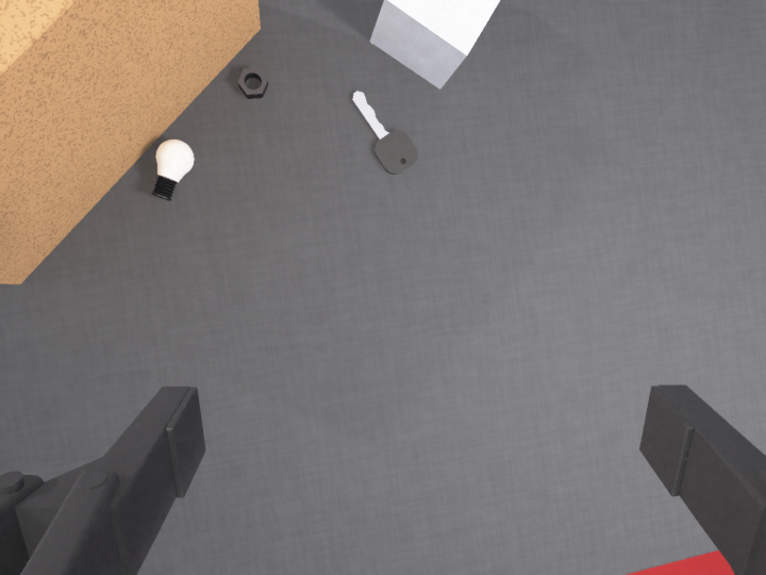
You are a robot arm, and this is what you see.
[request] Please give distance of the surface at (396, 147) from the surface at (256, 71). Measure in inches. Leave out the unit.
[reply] 3.9
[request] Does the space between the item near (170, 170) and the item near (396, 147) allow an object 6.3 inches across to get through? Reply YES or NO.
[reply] NO.
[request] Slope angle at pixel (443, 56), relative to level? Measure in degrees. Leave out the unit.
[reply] 90
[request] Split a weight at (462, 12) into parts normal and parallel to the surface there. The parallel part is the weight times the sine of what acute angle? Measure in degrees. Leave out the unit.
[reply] 0
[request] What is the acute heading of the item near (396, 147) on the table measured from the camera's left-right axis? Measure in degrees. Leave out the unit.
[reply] 54
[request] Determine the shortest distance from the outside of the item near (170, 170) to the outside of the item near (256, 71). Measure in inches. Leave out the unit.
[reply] 1.9
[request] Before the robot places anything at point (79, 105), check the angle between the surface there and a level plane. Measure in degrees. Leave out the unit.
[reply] 90
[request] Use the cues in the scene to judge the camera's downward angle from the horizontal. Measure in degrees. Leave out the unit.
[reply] 80
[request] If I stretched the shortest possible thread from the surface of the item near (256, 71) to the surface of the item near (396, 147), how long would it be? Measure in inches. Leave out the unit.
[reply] 2.1
